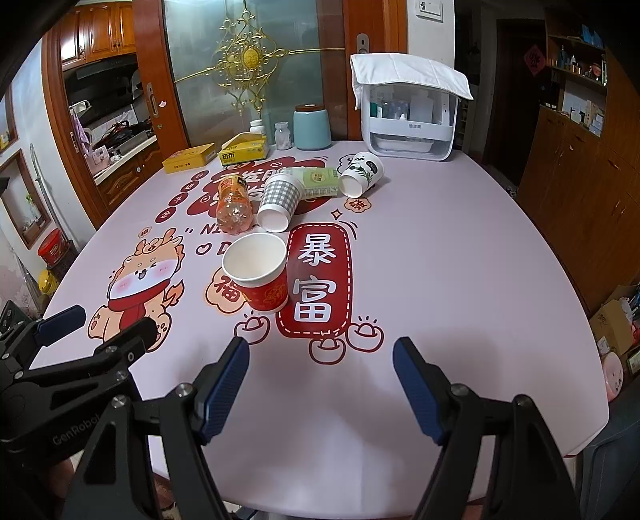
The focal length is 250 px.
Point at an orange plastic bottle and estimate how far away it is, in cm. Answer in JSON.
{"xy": [234, 212], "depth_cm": 37.3}
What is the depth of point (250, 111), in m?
0.682
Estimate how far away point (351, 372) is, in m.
0.238
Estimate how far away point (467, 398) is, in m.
0.068
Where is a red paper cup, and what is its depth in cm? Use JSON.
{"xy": [254, 261], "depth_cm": 27.4}
